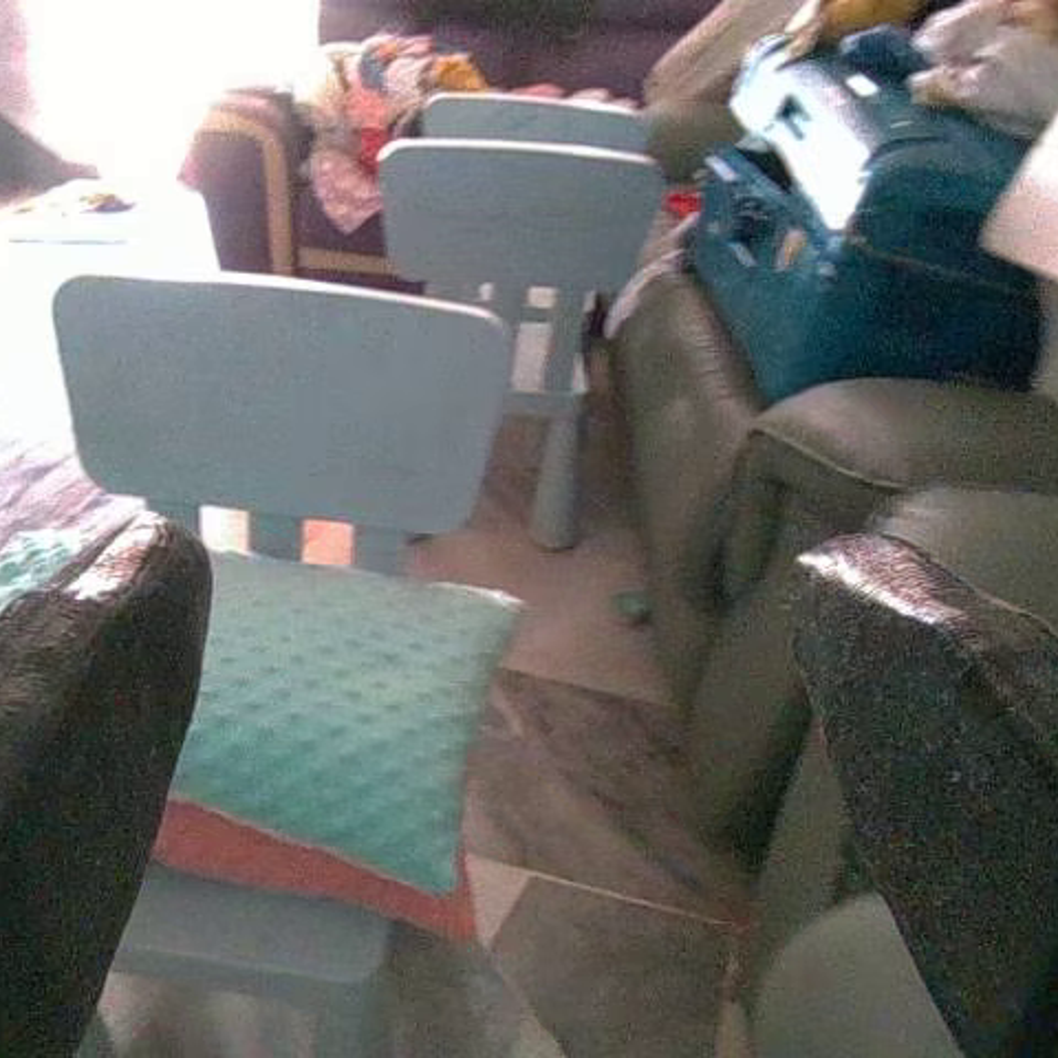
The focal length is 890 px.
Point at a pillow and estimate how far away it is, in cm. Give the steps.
Pixel: (347, 677)
Opposite edges: (313, 893), (375, 575)
Apparent size = √((375 − 313)² + (893 − 575)²) = 324 px
Physical size ≈ 23.3 cm
Distance = focal length × physical size / apparent size = 890 × 23.3 / 324 = 64.0 cm
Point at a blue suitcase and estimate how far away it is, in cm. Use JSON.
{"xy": [840, 263], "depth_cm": 83.1}
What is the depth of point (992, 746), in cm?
6.8
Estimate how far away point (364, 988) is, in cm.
61.4
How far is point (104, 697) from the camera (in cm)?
7.2
